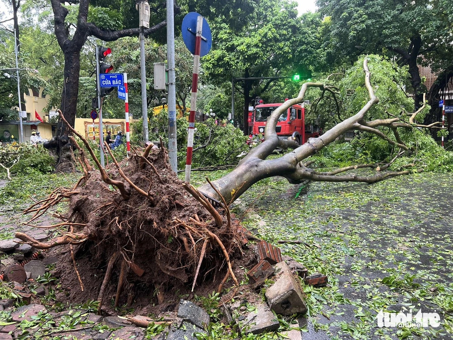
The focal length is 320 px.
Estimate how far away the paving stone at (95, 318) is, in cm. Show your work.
Opposite edges: (88, 316), (101, 320)
Real size ≈ 10.9 cm
Apparent size = √((101 - 88)² + (320 - 316)²) = 14 px
Depth = focal length × real size / apparent size = 320 × 10.9 / 14 = 249.1 cm
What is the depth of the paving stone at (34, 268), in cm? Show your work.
Opposite edges: (24, 268), (45, 268)
Real size ≈ 21.1 cm
Apparent size = 45 - 24 = 21 px
Depth = focal length × real size / apparent size = 320 × 21.1 / 21 = 321.5 cm
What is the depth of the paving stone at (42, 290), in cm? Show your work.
Opposite edges: (34, 290), (48, 290)
Real size ≈ 13.1 cm
Apparent size = 48 - 34 = 14 px
Depth = focal length × real size / apparent size = 320 × 13.1 / 14 = 299.4 cm
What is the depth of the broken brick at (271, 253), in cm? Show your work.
Opposite edges: (257, 249), (282, 259)
Real size ≈ 24.8 cm
Apparent size = √((282 - 257)² + (259 - 249)²) = 27 px
Depth = focal length × real size / apparent size = 320 × 24.8 / 27 = 293.9 cm
